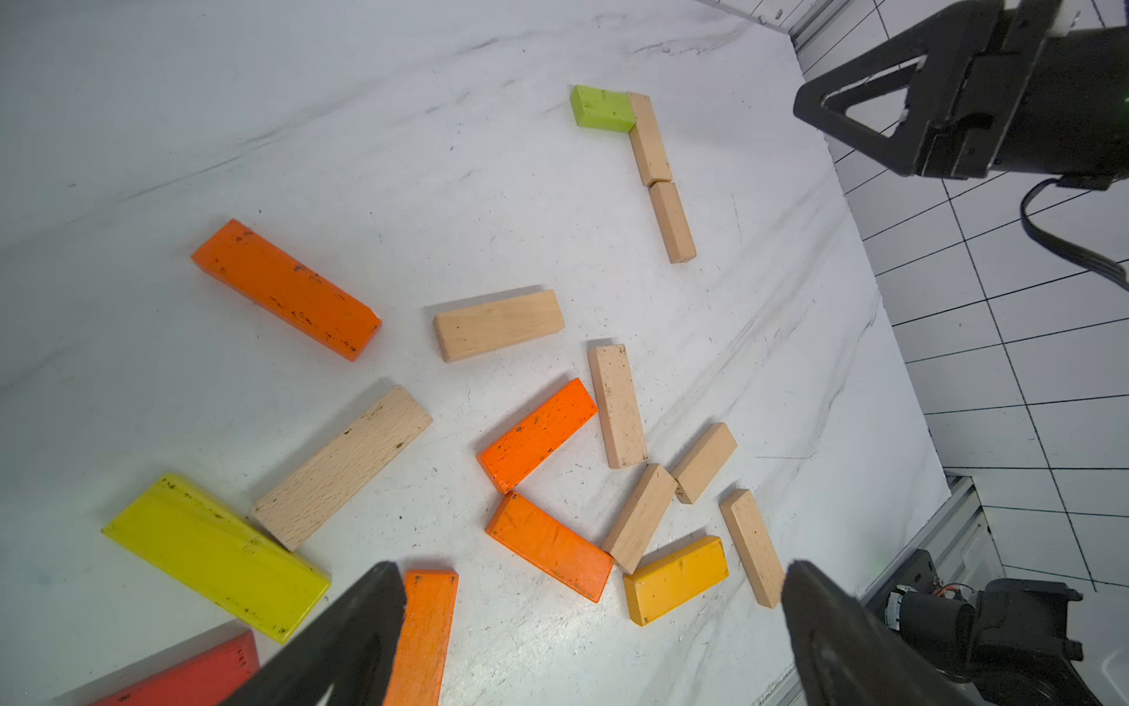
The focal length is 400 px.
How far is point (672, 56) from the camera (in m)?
0.462
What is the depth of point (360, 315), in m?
0.235
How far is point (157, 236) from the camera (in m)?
0.209
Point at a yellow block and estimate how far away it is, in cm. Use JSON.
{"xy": [178, 528], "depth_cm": 18.0}
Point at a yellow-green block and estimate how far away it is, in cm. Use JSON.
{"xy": [601, 109], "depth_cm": 36.6}
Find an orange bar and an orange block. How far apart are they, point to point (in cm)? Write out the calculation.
Orange bar: at (538, 435), depth ≈ 27.2 cm
Orange block: at (241, 258), depth ≈ 21.3 cm
Difference in the image plane ≈ 18.4 cm
Depth difference = 27.2 - 21.3 = 5.9 cm
Total distance = sqrt(difference in the image plane^2 + depth difference^2) = sqrt(18.4^2 + 5.9^2) = 19.3 cm
